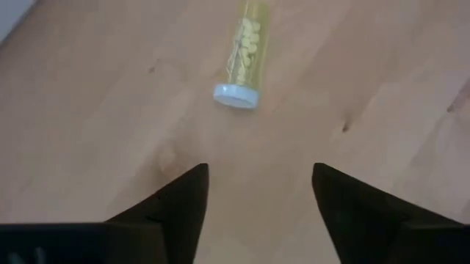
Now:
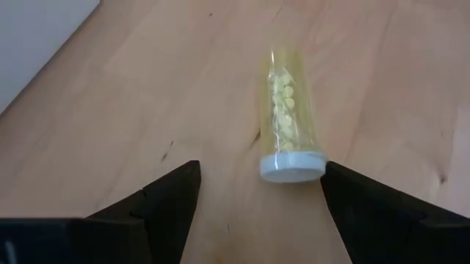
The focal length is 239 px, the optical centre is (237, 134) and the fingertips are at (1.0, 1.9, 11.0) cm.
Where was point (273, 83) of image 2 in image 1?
[245, 27]
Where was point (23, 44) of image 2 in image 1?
out of view
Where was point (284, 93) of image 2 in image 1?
[251, 39]
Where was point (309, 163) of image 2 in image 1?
[246, 96]
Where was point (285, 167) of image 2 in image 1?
[227, 95]
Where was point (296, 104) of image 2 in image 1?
[257, 50]
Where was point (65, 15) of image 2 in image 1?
out of view
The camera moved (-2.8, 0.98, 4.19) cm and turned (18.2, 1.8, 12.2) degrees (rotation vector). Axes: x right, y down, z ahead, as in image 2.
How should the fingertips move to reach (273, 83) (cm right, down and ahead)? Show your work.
Match in image 1: (245, 27)
Lens distortion: small
With the camera's turn undone = (245, 27) rotated by (-18.2, -1.8, -12.2) degrees = (224, 110)
Disparity in x = 224 - 273 = -49 px
Pixels from centre = 224 - 237 = -13 px
Depth = (focal length * move right - pixels from centre * move ahead) / disparity = (239 * (-2.8) - (-13) * 4.19) / (-49) = (-669.2 - (-54.47)) / (-49) = -614.73 / (-49) = 12.5 cm
Right of the camera = (x - centre x) * depth / focal length = (273 - 237) * 12.5 / 239 = 1.9 cm
Down from the camera = (y - centre y) * depth / focal length = (83 - 134) * 12.5 / 239 = -2.7 cm
Offset = (right, down, depth) - fingertips = (1.9, -2.7, 12.5) - (1.0, 1.9, 11.0) = (0.9, -4.6, 1.5) cm
Is that point where the fingertips would close? no
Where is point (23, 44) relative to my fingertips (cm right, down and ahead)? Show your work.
Match in image 1: out of view, so can't triangulate
Depth ~ 12.8 cm
Right of the camera ~ -11.6 cm
Down from the camera ~ -4.9 cm
Offset = (right, down, depth) - fingertips = (-11.6, -4.9, 12.8) - (1.0, 1.9, 11.0) = (-12.6, -6.8, 1.8) cm
Is that point where the fingertips would close? no
